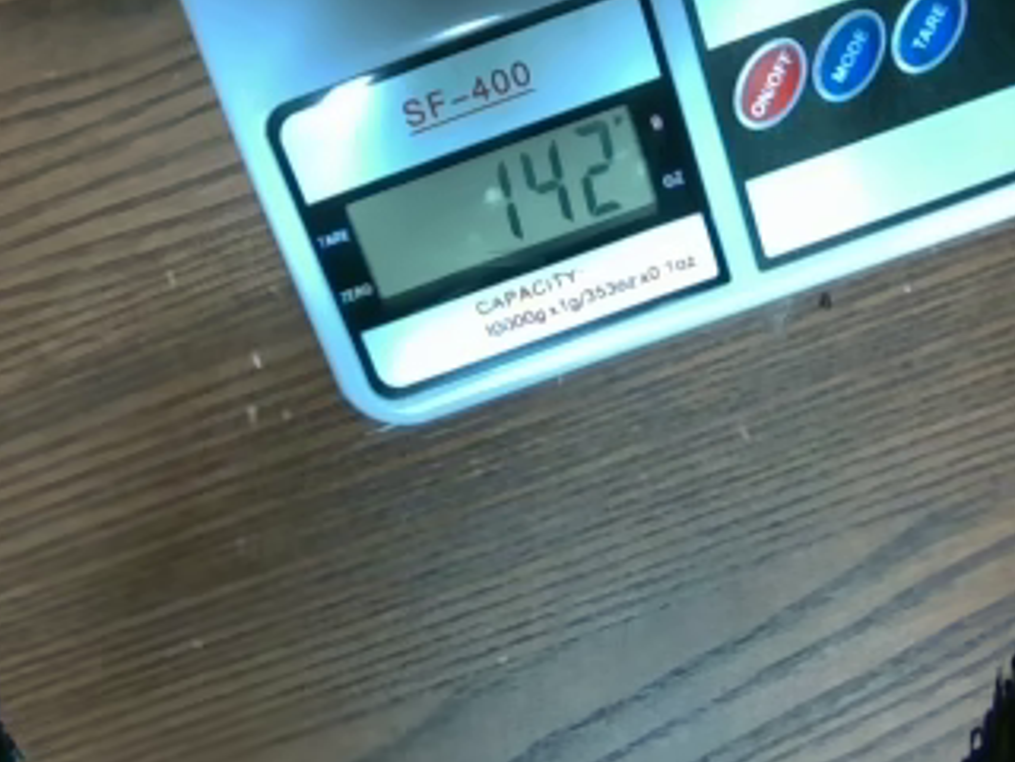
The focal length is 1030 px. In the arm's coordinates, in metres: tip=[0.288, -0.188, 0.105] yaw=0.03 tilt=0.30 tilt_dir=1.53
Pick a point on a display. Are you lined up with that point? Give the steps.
Display: pixel (553, 185)
Where the gripper would land: (495, 436)
Gap right in the image ≈ 0.009 m
Gap up in the image ≈ 0.050 m
Image right, in the arm's axes = (cos(yaw), sin(yaw)) = (cos(0.03), sin(0.03)) = (1.000, 0.030)
Image up, in the arm's axes = (-sin(yaw), cos(yaw)) = (-0.030, 1.000)
Move = gap right × image right + gap up × image up = 0.009 × (1.000, 0.030) + 0.050 × (-0.030, 1.000) = (0.007, 0.050) m
New position = tip + move = (0.288, -0.188) + (0.007, 0.050) = (0.295, -0.138) m
Distance to move = √(0.007² + 0.050²) = 0.050 m
Lined up (within 0.02 m)? 0.050 ≥ 0.02, so no
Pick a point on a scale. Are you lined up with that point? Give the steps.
Scale: pixel (645, 84)
Where the gripper would land: (495, 436)
Gap right in the image ≈ 0.024 m
Gap up in the image ≈ 0.067 m
Image right, in the arm's axes = (cos(yaw), sin(yaw)) = (cos(0.03), sin(0.03)) = (1.000, 0.030)
Image up, in the arm's axes = (-sin(yaw), cos(yaw)) = (-0.030, 1.000)
Move = gap right × image right + gap up × image up = 0.024 × (1.000, 0.030) + 0.067 × (-0.030, 1.000) = (0.022, 0.068) m
New position = tip + move = (0.288, -0.188) + (0.022, 0.068) = (0.310, -0.120) m
Distance to move = √(0.022² + 0.068²) = 0.071 m
Lined up (within 0.02 m)? 0.071 ≥ 0.02, so no
